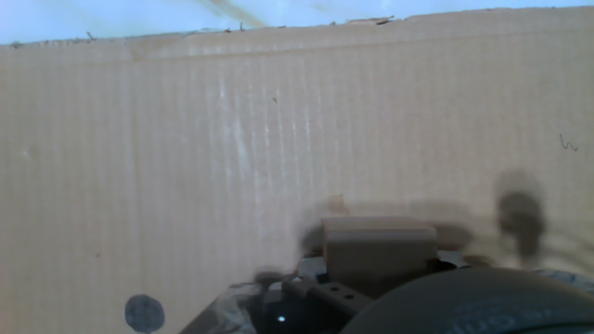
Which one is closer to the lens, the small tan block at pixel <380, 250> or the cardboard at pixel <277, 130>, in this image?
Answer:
The nearer one is the small tan block.
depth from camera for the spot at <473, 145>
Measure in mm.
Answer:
Roughly 244 mm from the viewpoint.
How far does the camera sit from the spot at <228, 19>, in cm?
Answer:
Somewhere near 24.4 cm.
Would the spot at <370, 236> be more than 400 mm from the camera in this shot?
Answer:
no
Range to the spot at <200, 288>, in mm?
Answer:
236 mm from the camera.
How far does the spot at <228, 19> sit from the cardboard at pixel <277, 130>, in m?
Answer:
About 0.070 m, straight-line.
